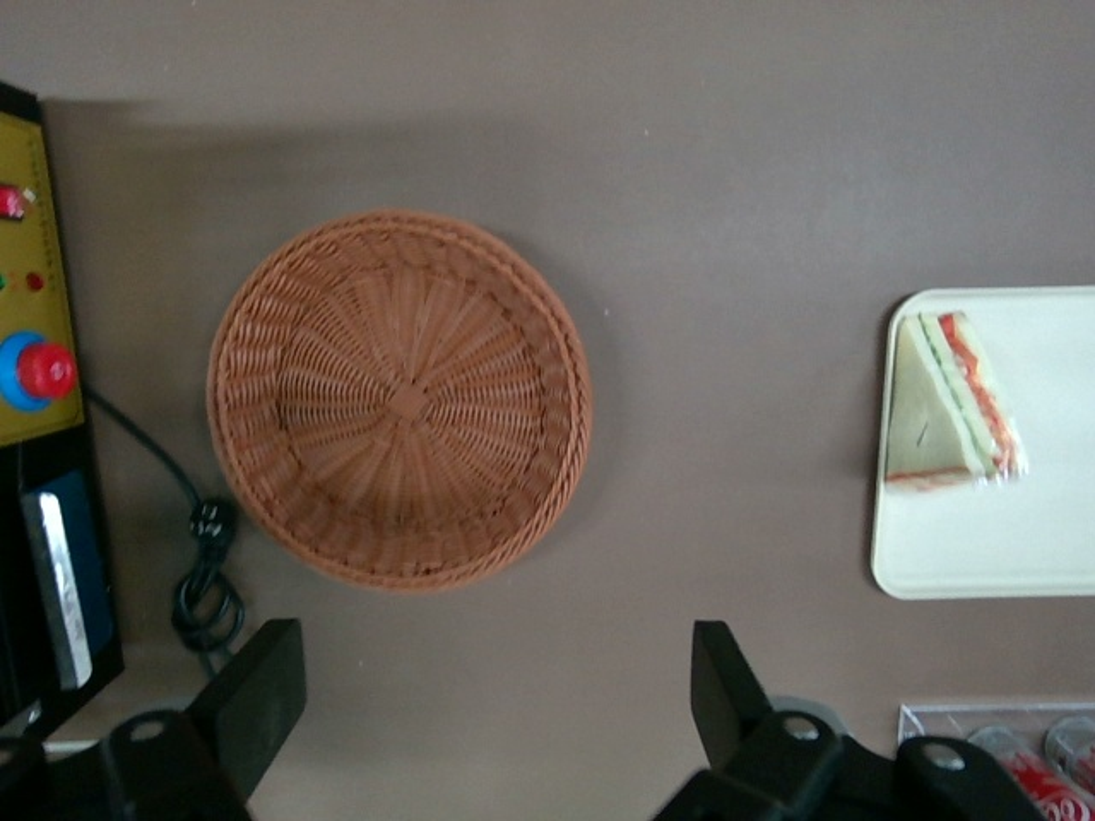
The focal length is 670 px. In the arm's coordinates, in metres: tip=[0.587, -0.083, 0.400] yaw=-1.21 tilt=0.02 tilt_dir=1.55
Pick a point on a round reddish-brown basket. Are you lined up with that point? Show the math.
Round reddish-brown basket: pixel (402, 399)
Where the gripper would land: (542, 409)
Gap right in the picture ≈ -0.114 m
Gap up in the picture ≈ 0.010 m
Picture right, in the arm's axes = (cos(yaw), sin(yaw)) = (cos(-1.21), sin(-1.21)) = (0.353, -0.936)
Picture up, in the arm's axes = (-sin(yaw), cos(yaw)) = (0.936, 0.353)
Move = gap right × picture right + gap up × picture up = -0.114 × (0.353, -0.936) + 0.010 × (0.936, 0.353) = (-0.031, 0.110) m
Target = tip + move = (0.587, -0.083) + (-0.031, 0.110) = (0.556, 0.027) m
Distance to move = √((-0.031)² + 0.110²) = 0.114 m
Lined up (within 0.02 m)? 0.114 ≥ 0.02, so no
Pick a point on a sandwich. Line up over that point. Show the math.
Sandwich: pixel (953, 402)
Where the gripper would land: (542, 409)
Gap right in the picture ≈ 0.303 m
Gap up in the picture ≈ 0.009 m
Picture right, in the arm's axes = (cos(yaw), sin(yaw)) = (cos(-1.21), sin(-1.21)) = (0.353, -0.936)
Picture up, in the arm's axes = (-sin(yaw), cos(yaw)) = (0.936, 0.353)
Move = gap right × picture right + gap up × picture up = 0.303 × (0.353, -0.936) + 0.009 × (0.936, 0.353) = (0.115, -0.280) m
Target = tip + move = (0.587, -0.083) + (0.115, -0.280) = (0.702, -0.363) m
Distance to move = √(0.115² + (-0.280)²) = 0.303 m
Lined up already (within 0.02 m)? 0.303 ≥ 0.02, so no
